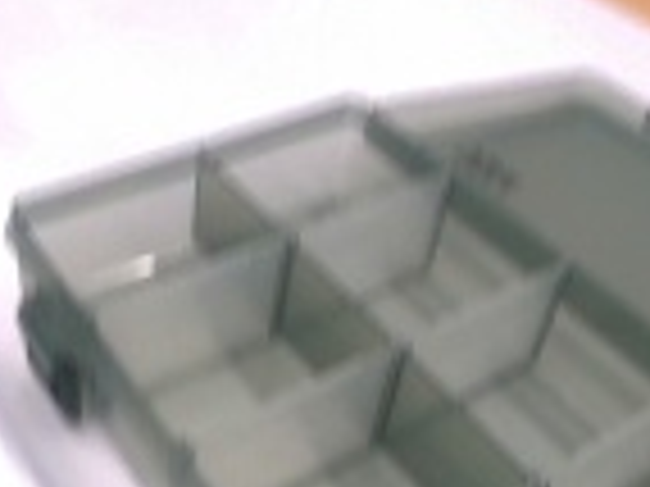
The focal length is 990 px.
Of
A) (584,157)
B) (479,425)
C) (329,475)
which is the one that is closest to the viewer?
(479,425)

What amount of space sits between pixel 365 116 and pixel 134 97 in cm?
11.3

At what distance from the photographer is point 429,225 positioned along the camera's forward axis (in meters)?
0.323

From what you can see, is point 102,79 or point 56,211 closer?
point 56,211

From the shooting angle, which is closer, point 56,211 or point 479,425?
point 479,425

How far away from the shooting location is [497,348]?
29.2 cm

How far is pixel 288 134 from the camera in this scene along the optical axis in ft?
1.082

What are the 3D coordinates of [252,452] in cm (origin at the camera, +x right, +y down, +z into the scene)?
(-1.8, 5.0, 24.0)

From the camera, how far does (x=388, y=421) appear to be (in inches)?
10.67

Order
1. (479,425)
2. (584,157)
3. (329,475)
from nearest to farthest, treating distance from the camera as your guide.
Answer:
1. (479,425)
2. (329,475)
3. (584,157)

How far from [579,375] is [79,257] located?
0.158 metres

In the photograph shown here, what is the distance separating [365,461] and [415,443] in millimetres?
19

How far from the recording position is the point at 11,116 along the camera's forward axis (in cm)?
38.0

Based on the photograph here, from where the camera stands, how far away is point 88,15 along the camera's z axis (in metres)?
0.447

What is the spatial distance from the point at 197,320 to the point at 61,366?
1.68 inches

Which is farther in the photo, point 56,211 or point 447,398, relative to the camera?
point 56,211

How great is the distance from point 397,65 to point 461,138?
8.5 cm

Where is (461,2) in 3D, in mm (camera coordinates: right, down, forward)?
(69, -123, 506)

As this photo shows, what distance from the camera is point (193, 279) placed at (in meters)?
0.266

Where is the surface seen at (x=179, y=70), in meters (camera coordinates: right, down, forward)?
(-0.063, -0.075, 0.422)

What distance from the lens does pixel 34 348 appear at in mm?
263

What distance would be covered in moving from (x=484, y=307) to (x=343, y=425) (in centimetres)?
5.0

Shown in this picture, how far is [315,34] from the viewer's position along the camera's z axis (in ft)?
1.519
